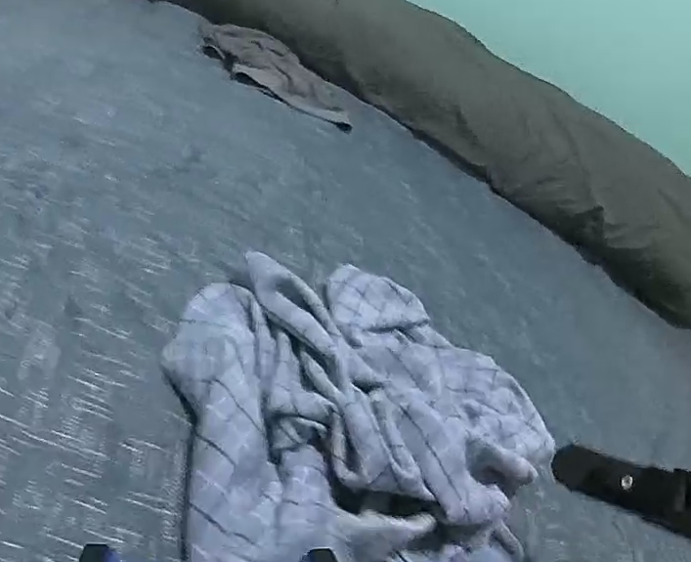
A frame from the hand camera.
Is the spot at pixel (100, 64) more than 200 mm from where the picture was taken? Return a boolean.
Answer: true
Estimate the camera's range to the crumpled light-blue checked garment near (352, 420). If something is missing from the image, reply "skip".
Answer: 224 mm
Find the small dark grey garment. Give the pixel, then the depth in millimeters. If something is missing from the image, reply "skip".
Answer: (274, 73), 675 mm
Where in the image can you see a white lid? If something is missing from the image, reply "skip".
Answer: skip
